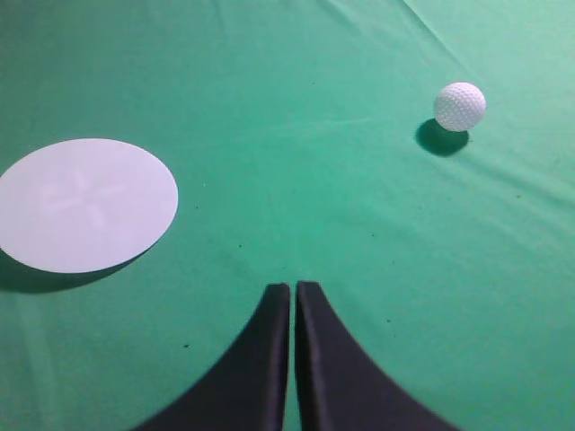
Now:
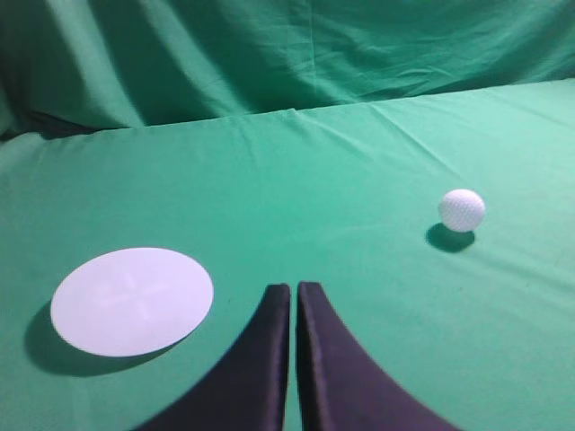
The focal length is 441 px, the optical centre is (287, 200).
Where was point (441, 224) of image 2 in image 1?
[434, 120]
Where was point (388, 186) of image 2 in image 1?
[378, 69]
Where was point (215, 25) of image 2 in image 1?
out of view
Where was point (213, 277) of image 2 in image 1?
[177, 177]
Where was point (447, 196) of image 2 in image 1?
[446, 89]
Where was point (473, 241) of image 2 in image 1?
[467, 142]
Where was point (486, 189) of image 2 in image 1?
[486, 77]
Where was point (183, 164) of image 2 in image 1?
[136, 27]
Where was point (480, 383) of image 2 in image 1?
[460, 306]
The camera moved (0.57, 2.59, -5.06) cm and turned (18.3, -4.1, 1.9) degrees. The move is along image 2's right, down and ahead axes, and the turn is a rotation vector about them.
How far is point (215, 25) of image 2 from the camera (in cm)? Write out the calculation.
Match in image 1: out of view, so can't triangulate
Depth ≈ 66.4 cm
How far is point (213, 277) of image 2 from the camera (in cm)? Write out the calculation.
Match in image 1: (177, 177)
Lens distortion: small
With the camera's turn undone = (177, 177) rotated by (-18.3, 4.1, -1.9) degrees = (209, 323)
Disparity in y = 323 − 277 = 46 px
Pixels from centre = 323 − 200 = 123 px
Depth = (focal length × move down − pixels from centre × move ahead) ÷ disparity = (441 × 2.59 − 123 × (-5.06)) ÷ 46 = (1142.19 − (-622.38)) ÷ 46 = 1764.57 ÷ 46 = 38.4 cm
